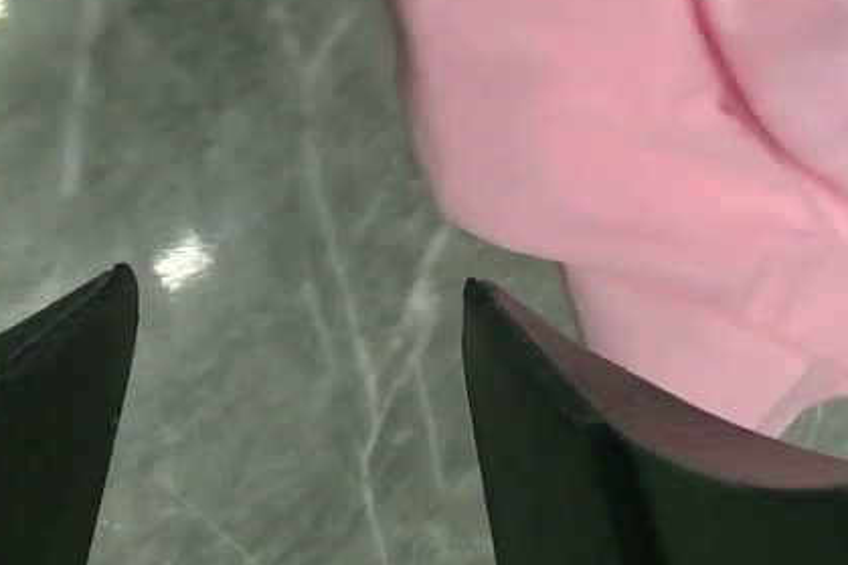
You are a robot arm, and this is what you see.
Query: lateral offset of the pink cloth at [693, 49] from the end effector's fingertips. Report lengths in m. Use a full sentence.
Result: Taken left-right from the claw, the pink cloth at [693, 49] is located 0.128 m right.
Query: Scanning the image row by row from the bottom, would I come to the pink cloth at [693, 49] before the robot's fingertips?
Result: No.
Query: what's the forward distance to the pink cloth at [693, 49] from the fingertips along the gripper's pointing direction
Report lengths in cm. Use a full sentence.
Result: Ignoring sideways offset, the pink cloth at [693, 49] is ahead of the fingertips along the gripper's pointing direction by 13.1 cm.
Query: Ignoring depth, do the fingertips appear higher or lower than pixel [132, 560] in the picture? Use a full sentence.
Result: The fingertips are higher in the picture.
